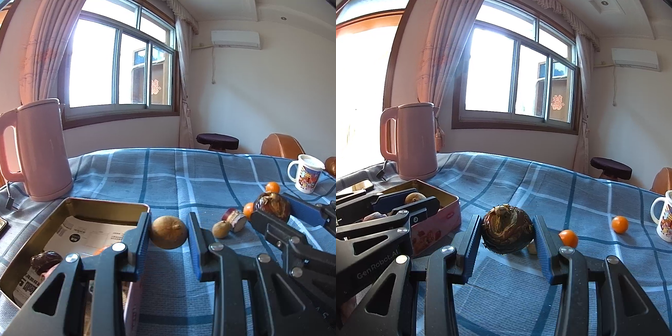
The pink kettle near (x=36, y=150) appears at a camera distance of 25.4 centimeters.
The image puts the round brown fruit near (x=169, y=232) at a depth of 9.7 centimeters.
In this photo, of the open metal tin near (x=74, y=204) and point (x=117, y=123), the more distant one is point (x=117, y=123).
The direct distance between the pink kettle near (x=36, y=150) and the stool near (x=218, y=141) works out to 197.1 centimeters.
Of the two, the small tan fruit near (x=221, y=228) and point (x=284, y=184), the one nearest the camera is the small tan fruit near (x=221, y=228).
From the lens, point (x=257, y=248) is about 18.6 centimeters away.
